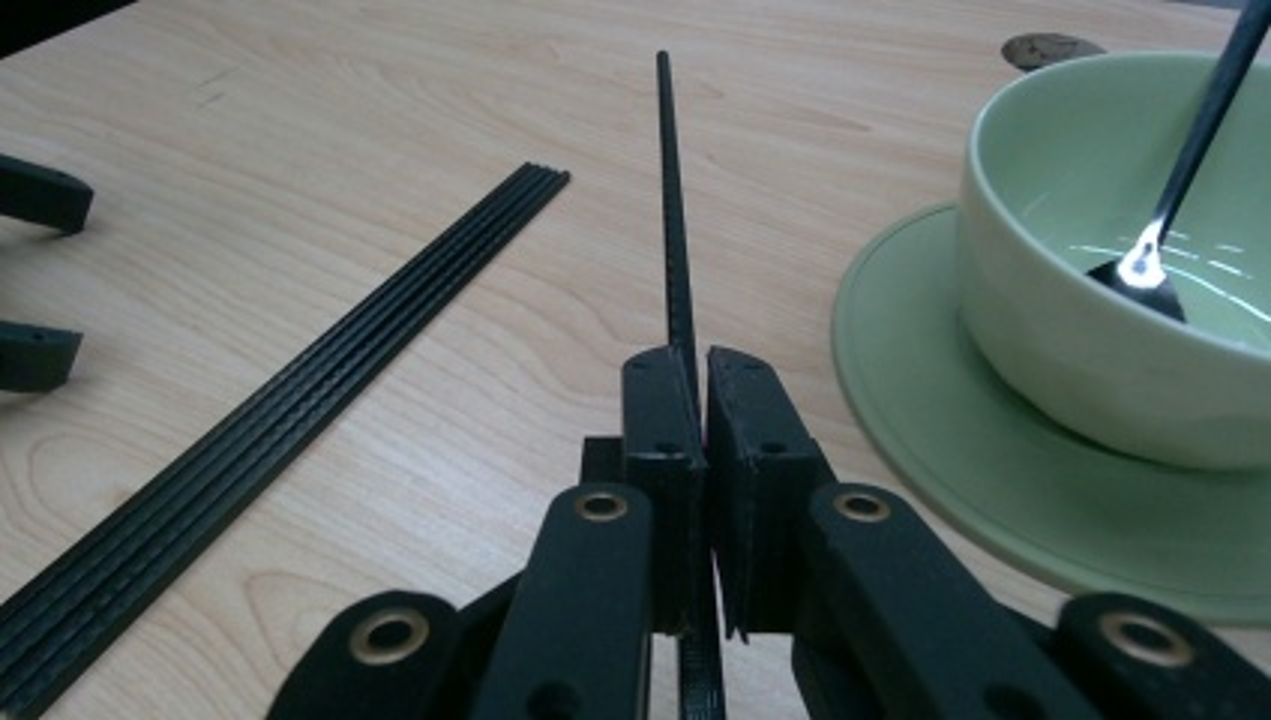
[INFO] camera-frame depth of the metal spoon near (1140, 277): 18cm
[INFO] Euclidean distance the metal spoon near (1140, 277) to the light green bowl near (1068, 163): 4cm
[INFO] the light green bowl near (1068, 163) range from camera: 20cm
